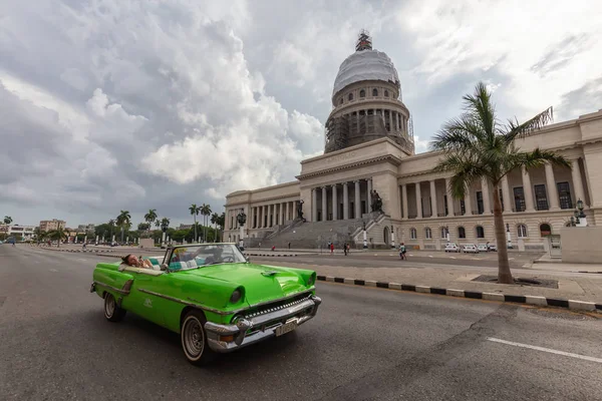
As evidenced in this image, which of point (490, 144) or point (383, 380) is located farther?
point (490, 144)

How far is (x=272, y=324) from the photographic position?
3.33 meters

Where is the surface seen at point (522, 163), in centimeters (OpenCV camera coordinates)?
(784, -130, 986)

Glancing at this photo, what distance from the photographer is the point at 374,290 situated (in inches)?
324

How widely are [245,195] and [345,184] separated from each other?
3317cm

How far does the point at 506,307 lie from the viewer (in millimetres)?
6129

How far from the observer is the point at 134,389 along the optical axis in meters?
2.74

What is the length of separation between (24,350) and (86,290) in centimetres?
519

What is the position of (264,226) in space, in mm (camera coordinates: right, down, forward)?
(-9054, 6326, 68812)

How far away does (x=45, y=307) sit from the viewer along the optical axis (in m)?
6.26

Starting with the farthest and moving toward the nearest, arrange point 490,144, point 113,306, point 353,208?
point 353,208
point 490,144
point 113,306

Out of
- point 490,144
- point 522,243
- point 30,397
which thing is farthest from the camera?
point 522,243

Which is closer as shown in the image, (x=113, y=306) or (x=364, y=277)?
(x=113, y=306)

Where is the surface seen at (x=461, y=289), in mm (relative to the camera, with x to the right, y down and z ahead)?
(4357, 2418, 7578)

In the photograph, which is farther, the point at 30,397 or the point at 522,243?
the point at 522,243

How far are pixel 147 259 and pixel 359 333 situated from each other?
4.17 meters

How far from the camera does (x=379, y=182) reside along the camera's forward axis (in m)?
44.4

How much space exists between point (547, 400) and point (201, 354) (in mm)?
3403

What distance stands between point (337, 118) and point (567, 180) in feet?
128

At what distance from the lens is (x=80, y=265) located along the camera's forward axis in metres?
16.8

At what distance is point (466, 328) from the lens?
4.62 meters

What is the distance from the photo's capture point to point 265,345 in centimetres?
385

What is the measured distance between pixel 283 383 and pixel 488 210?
4390cm
